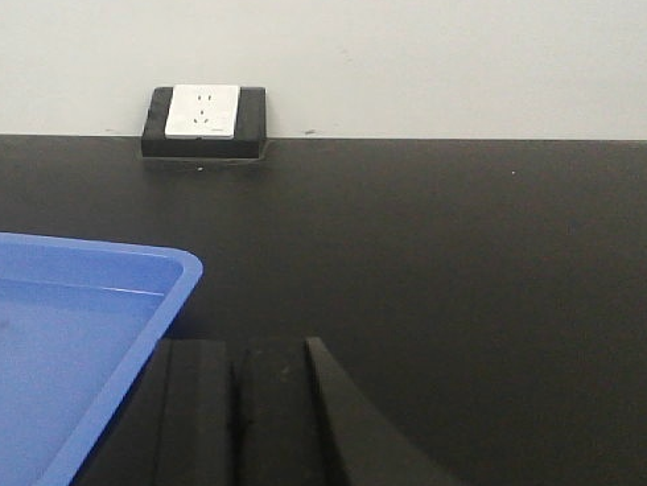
If the fingers spread to 2 inches, is the white wall socket narrow enough for them? Yes or no?
Answer: No.
Considering the location of the tray at column 50, row 321, what displacement along the camera's left/right, up/down and forward/back would the white wall socket at column 204, row 110 need to reach it? (Unit: inches)
Answer: Left 3.5 inches / down 8.1 inches / back 13.9 inches.
